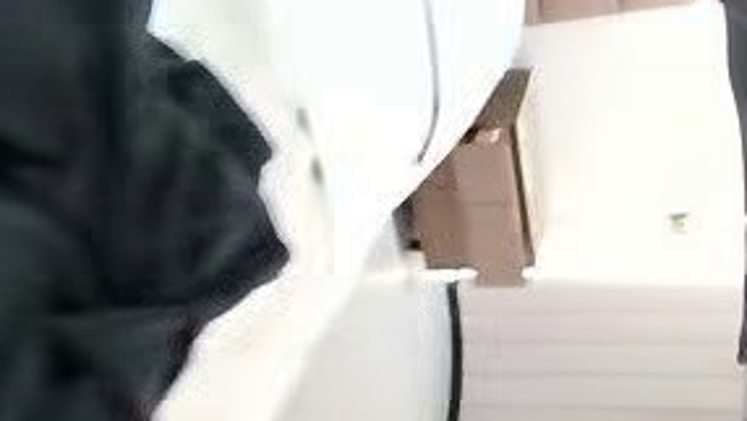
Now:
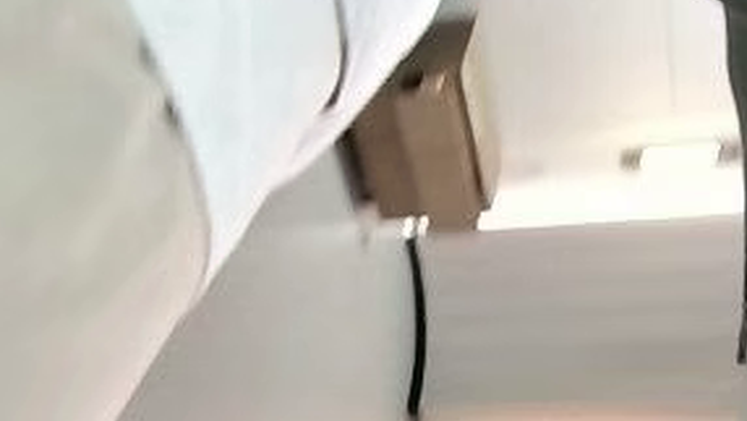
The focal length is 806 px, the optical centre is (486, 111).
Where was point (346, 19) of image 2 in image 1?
[439, 84]
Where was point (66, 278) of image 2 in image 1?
[237, 321]
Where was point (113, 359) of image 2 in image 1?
[261, 397]
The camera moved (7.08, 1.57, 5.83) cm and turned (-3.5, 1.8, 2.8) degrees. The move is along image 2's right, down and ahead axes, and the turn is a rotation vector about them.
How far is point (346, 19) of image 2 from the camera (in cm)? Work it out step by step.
Same point in image 1: (439, 84)
Lens distortion: small
Corrected for the turn = (439, 84) rotated by (3.5, -1.8, -2.8) degrees = (411, 37)
Shift in x = 411 - 346 = 65 px
Pixels from centre = 411 - 486 = -75 px
Depth = (focal length * move right - pixels from centre * move ahead) / shift = (806 * 7.08 - (-75) * 5.83) / 65 = (5706.48 - (-437.25)) / 65 = 6143.73 / 65 = 94.5 cm
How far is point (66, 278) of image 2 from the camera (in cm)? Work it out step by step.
Same point in image 1: (237, 321)
Lens distortion: small
Corrected for the turn = (237, 321) rotated by (3.5, -1.8, -2.8) degrees = (222, 283)
Shift in x = 222 - 66 = 156 px
Pixels from centre = 222 - 486 = -264 px
Depth = (focal length * move right - pixels from centre * move ahead) / shift = (806 * 7.08 - (-264) * 5.83) / 156 = (5706.48 - (-1539.12)) / 156 = 7245.6 / 156 = 46.4 cm
